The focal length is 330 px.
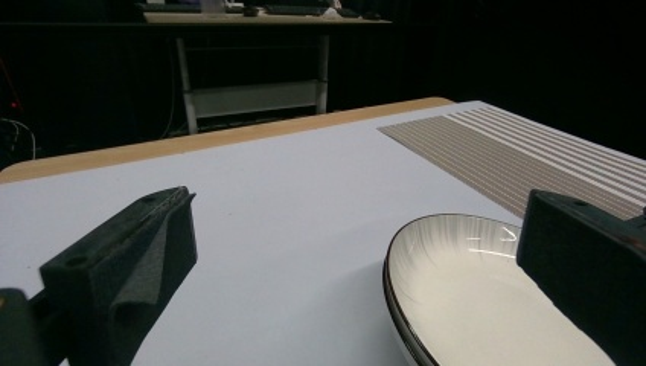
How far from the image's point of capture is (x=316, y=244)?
0.984ft

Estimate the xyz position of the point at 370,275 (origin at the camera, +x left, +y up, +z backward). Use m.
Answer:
(-0.039, -0.076, -0.272)

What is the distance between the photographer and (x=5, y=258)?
26.3cm

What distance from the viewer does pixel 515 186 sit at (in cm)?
40.4

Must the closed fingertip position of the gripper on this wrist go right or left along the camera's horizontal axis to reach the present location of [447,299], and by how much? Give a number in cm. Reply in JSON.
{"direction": "right", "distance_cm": 7.9}

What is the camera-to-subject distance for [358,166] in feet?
1.404

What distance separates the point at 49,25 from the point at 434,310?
3.940 feet

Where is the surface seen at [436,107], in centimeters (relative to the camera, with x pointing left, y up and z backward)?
(-21.9, 14.7, -63.9)

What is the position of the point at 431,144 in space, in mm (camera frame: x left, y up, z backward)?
(-162, 59, -493)

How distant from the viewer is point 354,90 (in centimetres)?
191.1

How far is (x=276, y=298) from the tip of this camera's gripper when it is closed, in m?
0.162

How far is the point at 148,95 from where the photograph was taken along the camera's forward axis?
156.3cm

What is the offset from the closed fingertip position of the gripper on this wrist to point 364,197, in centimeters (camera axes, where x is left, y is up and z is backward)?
(-3.6, -0.8, -25.4)

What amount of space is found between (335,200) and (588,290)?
29.2 cm

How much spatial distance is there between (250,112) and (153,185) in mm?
1467

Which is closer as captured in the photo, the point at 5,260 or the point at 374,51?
the point at 5,260

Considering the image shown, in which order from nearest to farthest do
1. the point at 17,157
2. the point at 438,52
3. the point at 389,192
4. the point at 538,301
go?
the point at 538,301
the point at 389,192
the point at 438,52
the point at 17,157

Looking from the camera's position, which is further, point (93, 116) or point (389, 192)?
point (93, 116)

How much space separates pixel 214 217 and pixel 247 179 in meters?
0.077

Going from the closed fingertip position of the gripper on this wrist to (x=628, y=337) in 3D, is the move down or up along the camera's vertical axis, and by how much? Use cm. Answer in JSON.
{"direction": "down", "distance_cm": 2.2}

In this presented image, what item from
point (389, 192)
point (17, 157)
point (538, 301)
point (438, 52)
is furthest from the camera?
point (17, 157)

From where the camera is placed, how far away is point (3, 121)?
135.2 cm

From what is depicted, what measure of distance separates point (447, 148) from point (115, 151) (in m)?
0.469

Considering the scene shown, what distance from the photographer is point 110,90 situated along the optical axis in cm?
140.7

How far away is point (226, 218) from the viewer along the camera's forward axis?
0.324 metres

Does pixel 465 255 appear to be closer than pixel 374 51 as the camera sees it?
Yes

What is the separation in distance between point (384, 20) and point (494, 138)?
1.005 metres
